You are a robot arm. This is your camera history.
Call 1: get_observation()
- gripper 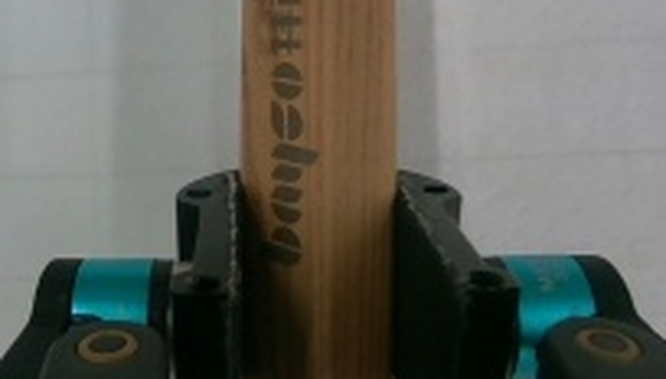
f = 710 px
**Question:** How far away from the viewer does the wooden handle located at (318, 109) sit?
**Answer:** Around 9.1 cm

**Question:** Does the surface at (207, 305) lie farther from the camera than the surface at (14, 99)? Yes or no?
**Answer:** No

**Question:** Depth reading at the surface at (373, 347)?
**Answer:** Around 9.4 cm

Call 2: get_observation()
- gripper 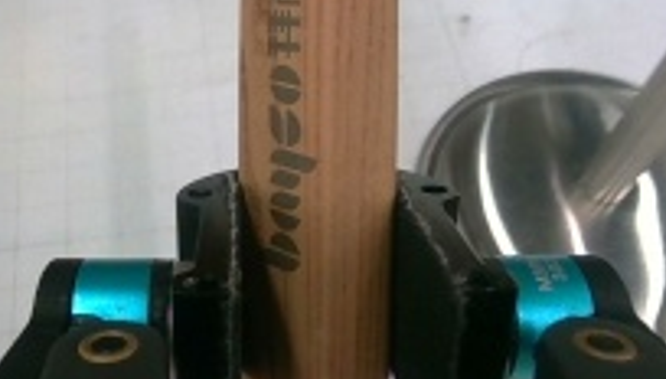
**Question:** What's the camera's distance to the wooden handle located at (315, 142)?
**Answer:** Around 9.0 cm

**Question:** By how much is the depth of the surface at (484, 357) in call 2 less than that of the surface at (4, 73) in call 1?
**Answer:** 5.3 cm

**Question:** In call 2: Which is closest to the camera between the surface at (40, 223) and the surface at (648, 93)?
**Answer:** The surface at (648, 93)

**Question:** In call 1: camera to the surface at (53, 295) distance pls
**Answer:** Around 7.9 cm

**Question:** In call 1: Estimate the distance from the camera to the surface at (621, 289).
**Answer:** Around 8.3 cm

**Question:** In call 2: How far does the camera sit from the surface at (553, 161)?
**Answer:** Around 33.3 cm

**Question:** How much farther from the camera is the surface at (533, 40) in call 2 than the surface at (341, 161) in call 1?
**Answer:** 28.6 cm

